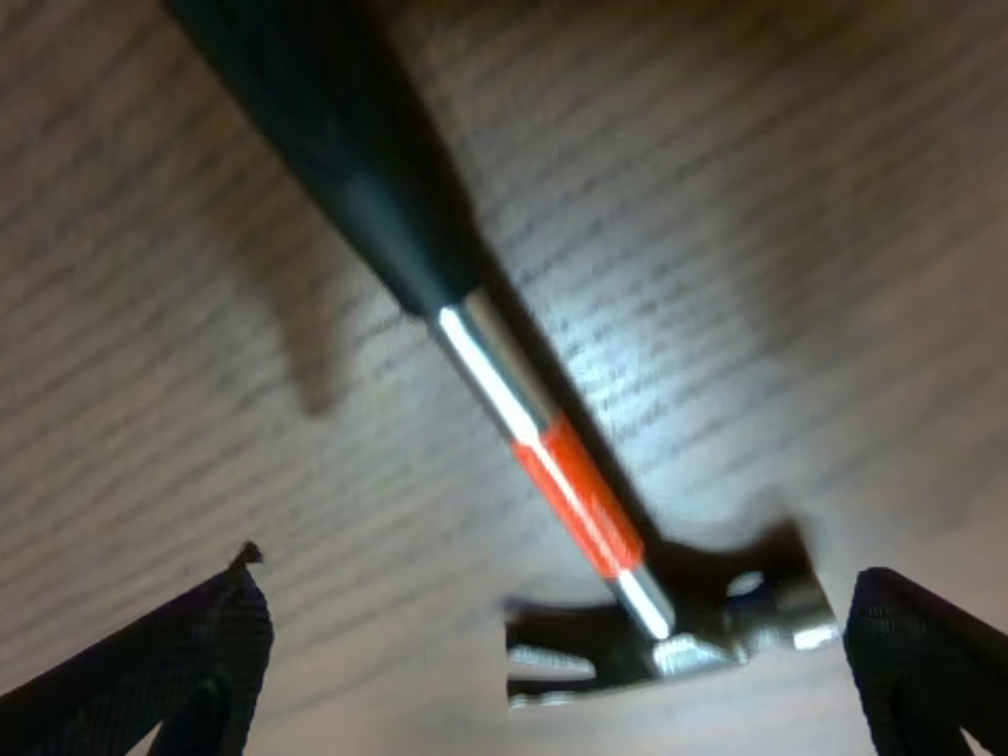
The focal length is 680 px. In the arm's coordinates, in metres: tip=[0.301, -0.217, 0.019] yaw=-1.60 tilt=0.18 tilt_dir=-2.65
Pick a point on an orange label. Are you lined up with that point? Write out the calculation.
Orange label: at (561, 469)
Where the gripper would land: (539, 508)
Offset right in the picture ≈ 0.003 m
Offset up in the picture ≈ 0.009 m
Picture right, in the arm's axes = (cos(yaw), sin(yaw)) = (cos(-1.60), sin(-1.60)) = (-0.029, -1.000)
Picture up, in the arm's axes = (-sin(yaw), cos(yaw)) = (1.000, -0.029)
Move = offset right × picture right + offset up × picture up = 0.003 × (-0.029, -1.000) + 0.009 × (1.000, -0.029) = (0.009, -0.003) m
Goal = tip + move = (0.301, -0.217) + (0.009, -0.003) = (0.310, -0.220) m
Length of the move = √(0.009² + (-0.003)²) = 0.009 m
Lined up (within 0.02 m)? 0.009 < 0.02, so yes
